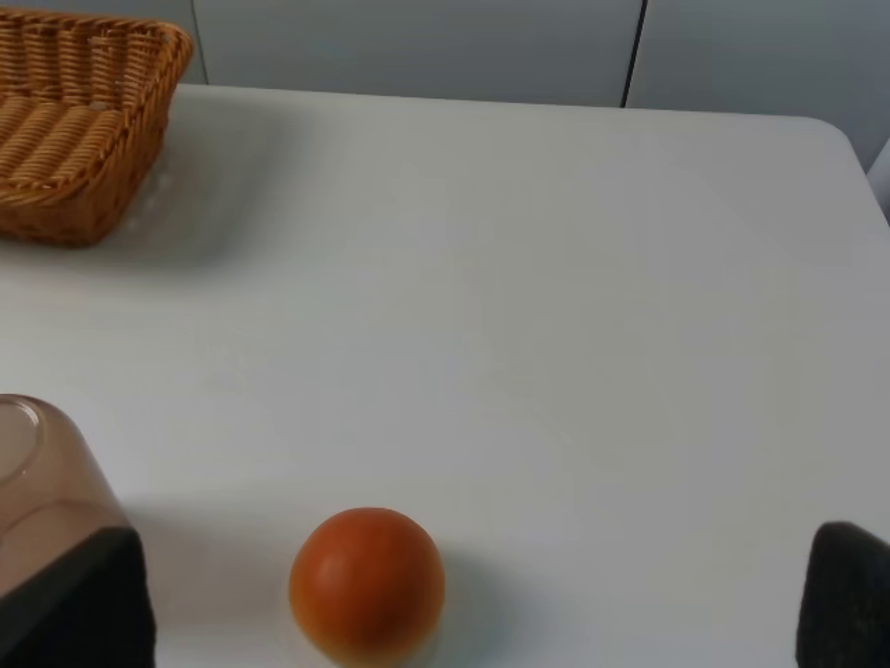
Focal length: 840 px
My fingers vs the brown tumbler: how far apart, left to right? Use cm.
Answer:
left: 15.7
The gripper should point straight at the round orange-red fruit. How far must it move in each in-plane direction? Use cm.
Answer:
left: 3.3 / down: 14.0
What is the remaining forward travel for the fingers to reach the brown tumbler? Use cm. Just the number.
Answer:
17.6
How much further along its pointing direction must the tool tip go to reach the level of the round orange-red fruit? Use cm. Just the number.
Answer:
17.1
